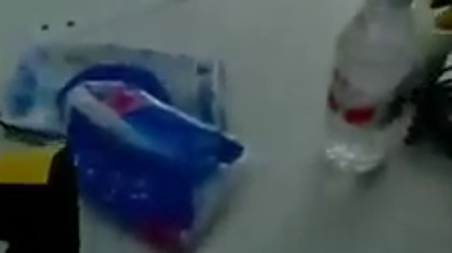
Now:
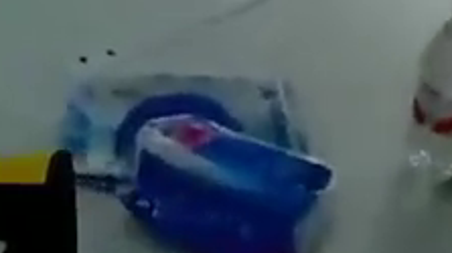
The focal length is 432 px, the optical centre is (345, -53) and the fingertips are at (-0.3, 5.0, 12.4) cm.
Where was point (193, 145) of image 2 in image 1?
[122, 110]
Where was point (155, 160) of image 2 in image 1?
[81, 119]
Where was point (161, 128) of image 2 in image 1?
[94, 91]
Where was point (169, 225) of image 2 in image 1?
[88, 182]
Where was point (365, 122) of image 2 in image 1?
[291, 107]
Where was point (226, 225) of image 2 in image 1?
[136, 187]
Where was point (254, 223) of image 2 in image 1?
[161, 186]
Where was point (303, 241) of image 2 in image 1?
[203, 208]
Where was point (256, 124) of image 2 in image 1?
[185, 98]
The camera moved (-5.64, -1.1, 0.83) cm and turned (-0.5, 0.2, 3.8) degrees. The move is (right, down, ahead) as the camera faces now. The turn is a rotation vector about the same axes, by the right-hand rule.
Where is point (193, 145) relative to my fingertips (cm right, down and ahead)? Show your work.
Match in image 1: (122, 110)
Lens distortion: too large to triangulate
Estimated depth ~ 27.8 cm
Right of the camera ~ -11.1 cm
Down from the camera ~ 14.5 cm
From the fingertips = (right, down, depth) - fingertips = (-11.1, 14.5, 27.8) - (-0.3, 5.0, 12.4) = (-10.8, 9.5, 15.4) cm
Between the fingers? no
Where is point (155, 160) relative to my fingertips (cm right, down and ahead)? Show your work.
Match in image 1: (81, 119)
Lens distortion: too large to triangulate
Estimated depth ~ 26.9 cm
Right of the camera ~ -14.1 cm
Down from the camera ~ 15.8 cm
From the fingertips = (right, down, depth) - fingertips = (-14.1, 15.8, 26.9) - (-0.3, 5.0, 12.4) = (-13.8, 10.8, 14.5) cm
Between the fingers? no
